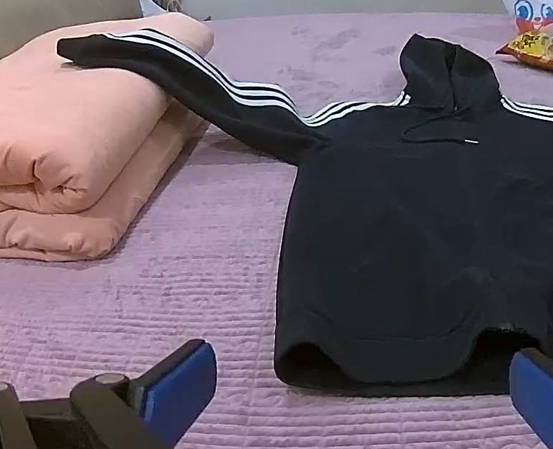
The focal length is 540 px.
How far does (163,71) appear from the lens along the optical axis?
846 mm

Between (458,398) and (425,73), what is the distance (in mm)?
762

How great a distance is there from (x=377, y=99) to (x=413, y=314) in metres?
0.644

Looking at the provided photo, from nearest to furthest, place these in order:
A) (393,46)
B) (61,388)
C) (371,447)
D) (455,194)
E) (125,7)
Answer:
(371,447)
(61,388)
(455,194)
(393,46)
(125,7)

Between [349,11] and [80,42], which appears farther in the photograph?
[349,11]

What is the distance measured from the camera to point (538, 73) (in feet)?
3.658

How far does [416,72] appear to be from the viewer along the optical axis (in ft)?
3.371

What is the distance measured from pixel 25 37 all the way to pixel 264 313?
1140mm

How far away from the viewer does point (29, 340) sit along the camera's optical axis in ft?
1.875

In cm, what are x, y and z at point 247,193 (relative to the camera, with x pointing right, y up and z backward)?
(-4.3, 4.5, -79.1)

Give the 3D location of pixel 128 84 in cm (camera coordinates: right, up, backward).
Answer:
(-23.4, 21.4, -80.1)

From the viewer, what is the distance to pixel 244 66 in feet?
4.366

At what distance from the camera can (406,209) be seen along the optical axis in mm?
677

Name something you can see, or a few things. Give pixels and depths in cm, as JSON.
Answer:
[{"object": "black hoodie", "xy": [476, 216], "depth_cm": 64.9}, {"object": "pink quilt", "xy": [7, 144], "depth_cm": 65.1}]

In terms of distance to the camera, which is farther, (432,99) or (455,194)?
(432,99)

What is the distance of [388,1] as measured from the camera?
226.1 centimetres

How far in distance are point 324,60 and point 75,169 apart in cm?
81.7

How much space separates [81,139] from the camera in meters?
0.671
